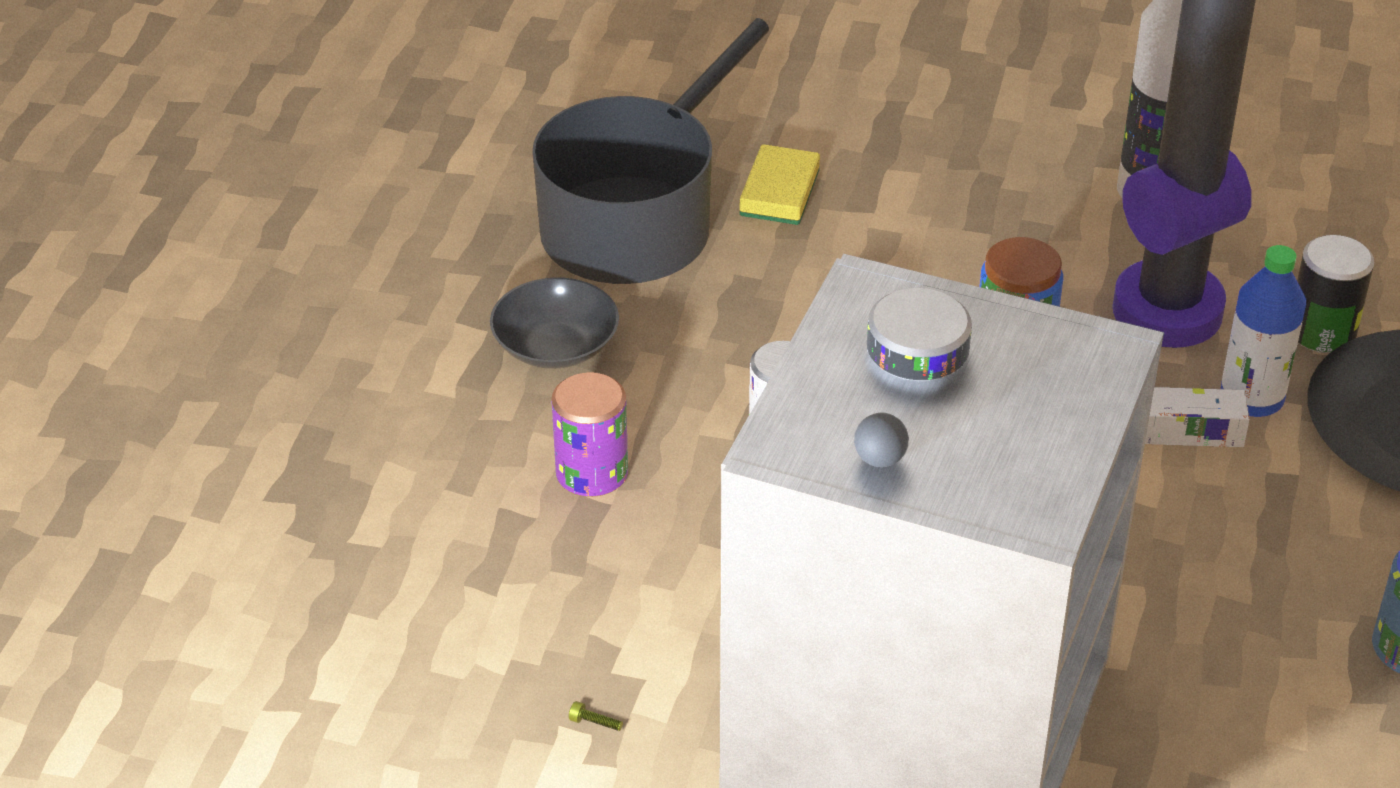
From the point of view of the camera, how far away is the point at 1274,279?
2456mm

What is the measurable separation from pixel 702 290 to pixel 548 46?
1.680ft

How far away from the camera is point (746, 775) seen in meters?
2.157

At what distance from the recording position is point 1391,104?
9.724 ft

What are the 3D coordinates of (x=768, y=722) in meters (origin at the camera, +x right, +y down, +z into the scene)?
(0.059, 0.283, 2.097)

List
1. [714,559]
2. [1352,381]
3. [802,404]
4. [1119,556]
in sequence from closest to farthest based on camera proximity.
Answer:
1. [802,404]
2. [1119,556]
3. [714,559]
4. [1352,381]

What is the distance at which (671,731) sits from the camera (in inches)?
88.37

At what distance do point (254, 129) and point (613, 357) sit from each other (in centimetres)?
60.5

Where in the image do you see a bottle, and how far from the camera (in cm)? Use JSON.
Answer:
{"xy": [1265, 334], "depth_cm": 247.9}

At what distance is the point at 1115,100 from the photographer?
2.971m

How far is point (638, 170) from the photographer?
2.846 meters

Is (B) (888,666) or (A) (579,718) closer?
(B) (888,666)

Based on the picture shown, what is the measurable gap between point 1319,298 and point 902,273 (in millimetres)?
685

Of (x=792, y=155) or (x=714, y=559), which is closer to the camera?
(x=714, y=559)

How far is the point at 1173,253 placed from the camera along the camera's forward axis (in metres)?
2.576

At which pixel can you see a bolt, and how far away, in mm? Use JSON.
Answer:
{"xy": [592, 717], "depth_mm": 2240}

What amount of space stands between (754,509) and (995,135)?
43.76 inches

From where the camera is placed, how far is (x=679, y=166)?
281.5cm

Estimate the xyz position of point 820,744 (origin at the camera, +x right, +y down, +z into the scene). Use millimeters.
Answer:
(103, 300, 2089)
